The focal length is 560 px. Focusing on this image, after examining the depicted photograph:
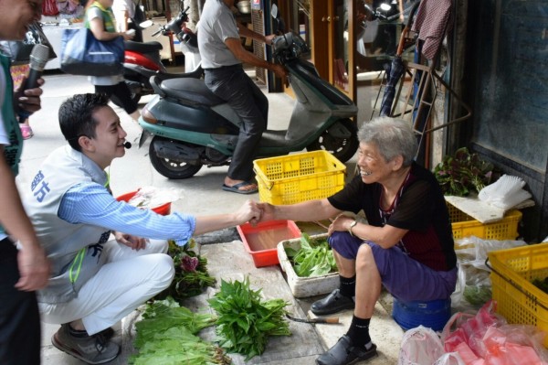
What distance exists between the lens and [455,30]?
416 centimetres

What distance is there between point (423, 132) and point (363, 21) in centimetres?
240

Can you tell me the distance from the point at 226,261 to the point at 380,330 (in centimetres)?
129

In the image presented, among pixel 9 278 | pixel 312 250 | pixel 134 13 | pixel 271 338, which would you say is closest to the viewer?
pixel 9 278

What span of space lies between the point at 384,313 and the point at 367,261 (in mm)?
708

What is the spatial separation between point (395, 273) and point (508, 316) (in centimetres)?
68

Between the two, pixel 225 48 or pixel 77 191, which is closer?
pixel 77 191

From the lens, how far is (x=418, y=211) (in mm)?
2646

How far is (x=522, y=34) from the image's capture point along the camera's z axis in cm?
368

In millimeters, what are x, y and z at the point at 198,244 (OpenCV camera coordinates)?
(-568, 468, 4207)

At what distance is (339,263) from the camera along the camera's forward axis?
3.15m

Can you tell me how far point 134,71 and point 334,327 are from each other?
5420 mm

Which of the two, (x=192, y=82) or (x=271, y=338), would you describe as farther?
(x=192, y=82)

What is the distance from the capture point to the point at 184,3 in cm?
1066

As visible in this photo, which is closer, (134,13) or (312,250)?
(312,250)

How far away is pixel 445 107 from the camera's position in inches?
173

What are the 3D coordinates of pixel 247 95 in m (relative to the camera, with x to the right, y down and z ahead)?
(-0.24, -0.80, 5.12)

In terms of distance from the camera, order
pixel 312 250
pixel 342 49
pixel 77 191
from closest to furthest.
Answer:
pixel 77 191
pixel 312 250
pixel 342 49

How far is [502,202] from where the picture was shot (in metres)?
3.65

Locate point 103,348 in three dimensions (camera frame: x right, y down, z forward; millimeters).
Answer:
(-894, 872, 2928)

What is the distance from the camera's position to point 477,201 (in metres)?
3.82

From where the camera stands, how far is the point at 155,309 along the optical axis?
3156mm

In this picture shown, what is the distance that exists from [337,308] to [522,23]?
222 cm
